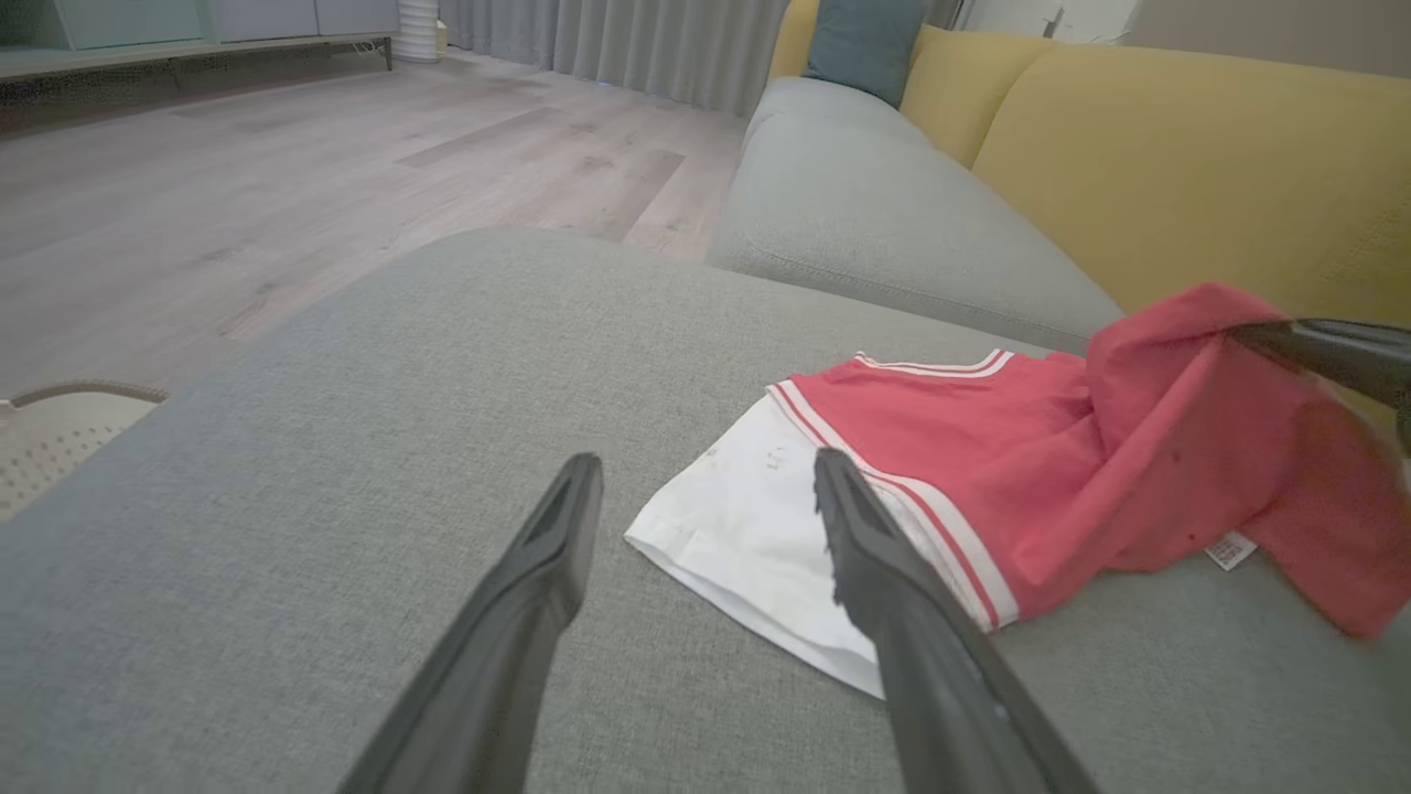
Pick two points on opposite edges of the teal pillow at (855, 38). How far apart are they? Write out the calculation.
True span ~ 43.0 cm
Endpoints: (815, 27), (910, 54)
Span in the image = sqrt((910 - 815)**2 + (54 - 27)**2) = 99 px
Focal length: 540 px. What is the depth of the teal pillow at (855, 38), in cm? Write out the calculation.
Depth = focal length * true span / span in the image = 540 * 43.0 / 99 = 234.5 cm
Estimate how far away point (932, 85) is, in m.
2.00
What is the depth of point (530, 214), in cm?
143.3
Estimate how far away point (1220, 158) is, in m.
0.66
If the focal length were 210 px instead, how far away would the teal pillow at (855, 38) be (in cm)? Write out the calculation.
Depth = focal length * true span / span in the image = 210 * 43.0 / 99 = 91.2 cm
